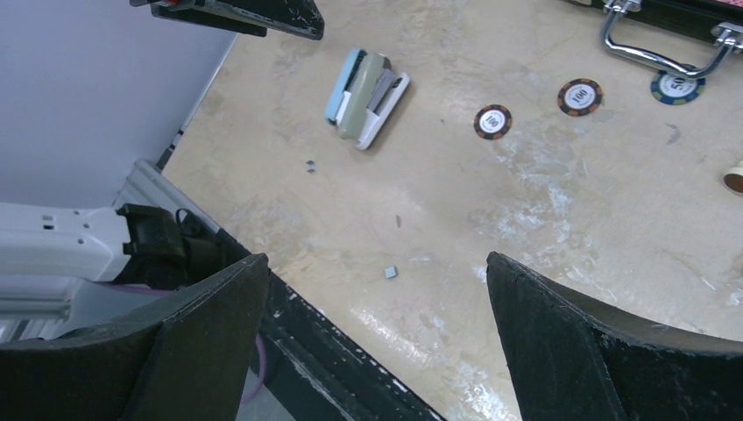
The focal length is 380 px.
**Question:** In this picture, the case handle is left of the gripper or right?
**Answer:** right

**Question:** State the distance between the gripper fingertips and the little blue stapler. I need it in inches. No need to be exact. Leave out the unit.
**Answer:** 13

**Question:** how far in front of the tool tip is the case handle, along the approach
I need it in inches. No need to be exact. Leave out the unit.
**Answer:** 9

